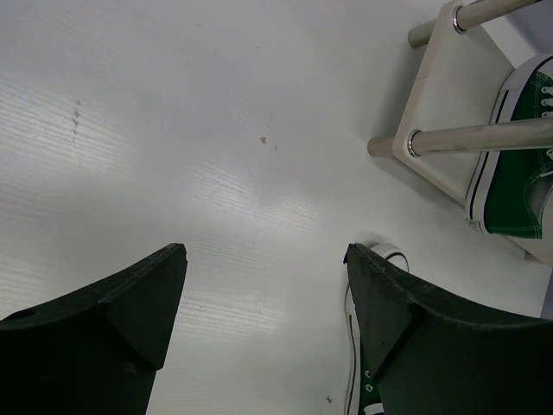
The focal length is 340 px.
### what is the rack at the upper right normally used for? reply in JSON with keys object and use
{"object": "rack", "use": "holding shoes or other items off the surface"}

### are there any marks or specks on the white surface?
Yes, there are a few small brownish specks on it.

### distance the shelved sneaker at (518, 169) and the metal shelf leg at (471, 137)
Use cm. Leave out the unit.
14.3

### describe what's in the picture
Two black gripper fingers over a scuffed white surface, with a green and white sneaker on a small rack at upper right and another partly hidden behind the right finger.

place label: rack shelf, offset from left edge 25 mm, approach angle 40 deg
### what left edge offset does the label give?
The offset from the left edge is 25 mm.

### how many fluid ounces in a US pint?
16 fluid ounces

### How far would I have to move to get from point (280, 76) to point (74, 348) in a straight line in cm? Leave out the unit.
33.4

